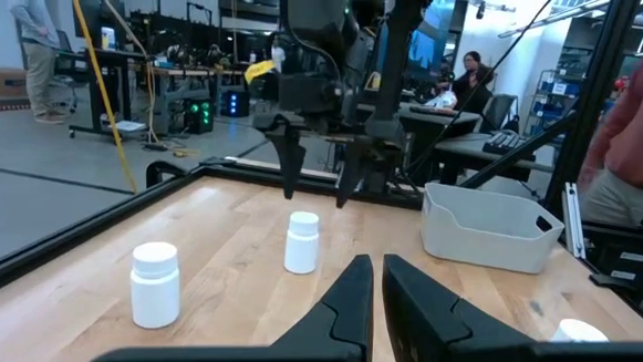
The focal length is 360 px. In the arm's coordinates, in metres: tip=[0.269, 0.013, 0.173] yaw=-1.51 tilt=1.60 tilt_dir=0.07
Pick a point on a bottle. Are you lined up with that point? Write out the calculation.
Bottle: at (155, 261)
Going straight down, the gripper lands: below the image
Gap right in the image ~ -0.157 m
Gap up in the image ~ 0.176 m
Image right, in the arm's axes = (cos(yaw), sin(yaw)) = (cos(-1.51), sin(-1.51)) = (0.061, -0.998)
Image up, in the arm's axes = (-sin(yaw), cos(yaw)) = (0.998, 0.061)
Move = gap right * image right + gap up * image up = -0.157 * (0.061, -0.998) + 0.176 * (0.998, 0.061) = (0.166, 0.167) m
New position = tip + move = (0.269, 0.013) + (0.166, 0.167) = (0.435, 0.180) m
Length of the move = sqrt(0.166**2 + 0.167**2) = 0.235 m
Lined up (within 0.02 m)? 0.235 >= 0.02, so no
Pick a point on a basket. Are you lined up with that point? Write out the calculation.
Basket: at (465, 233)
Going straight down, the gripper lands: below the image
Gap right in the image ~ 0.186 m
Gap up in the image ~ 0.381 m
Image right, in the arm's axes = (cos(yaw), sin(yaw)) = (cos(-1.51), sin(-1.51)) = (0.061, -0.998)
Image up, in the arm's axes = (-sin(yaw), cos(yaw)) = (0.998, 0.061)
Move = gap right * image right + gap up * image up = 0.186 * (0.061, -0.998) + 0.381 * (0.998, 0.061) = (0.392, -0.162) m
New position = tip + move = (0.269, 0.013) + (0.392, -0.162) = (0.661, -0.149) m
Length of the move = sqrt(0.392**2 + (-0.162)**2) = 0.424 m
Lined up (within 0.02 m)? 0.424 >= 0.02, so no
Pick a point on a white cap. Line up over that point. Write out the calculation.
White cap: at (302, 219)
Going straight down, the gripper lands: below the image
Gap right in the image ~ -0.045 m
Gap up in the image ~ 0.304 m
Image right, in the arm's axes = (cos(yaw), sin(yaw)) = (cos(-1.51), sin(-1.51)) = (0.061, -0.998)
Image up, in the arm's axes = (-sin(yaw), cos(yaw)) = (0.998, 0.061)
Move = gap right * image right + gap up * image up = -0.045 * (0.061, -0.998) + 0.304 * (0.998, 0.061) = (0.301, 0.063) m
New position = tip + move = (0.269, 0.013) + (0.301, 0.063) = (0.570, 0.076) m
Length of the move = sqrt(0.301**2 + 0.063**2) = 0.308 m
Lined up already (within 0.02 m)? 0.308 >= 0.02, so no
